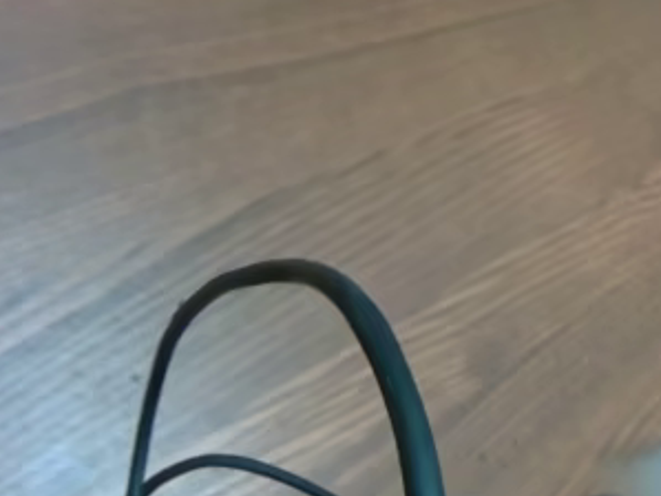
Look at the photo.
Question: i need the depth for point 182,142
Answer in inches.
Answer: around 19.8 in

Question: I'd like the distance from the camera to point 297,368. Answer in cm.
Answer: around 46.4 cm

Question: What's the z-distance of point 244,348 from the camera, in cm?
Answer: around 45.8 cm

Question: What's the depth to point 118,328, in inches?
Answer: around 17.2 in

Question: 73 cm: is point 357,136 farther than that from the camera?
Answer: no

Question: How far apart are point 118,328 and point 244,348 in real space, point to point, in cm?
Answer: around 7.3 cm

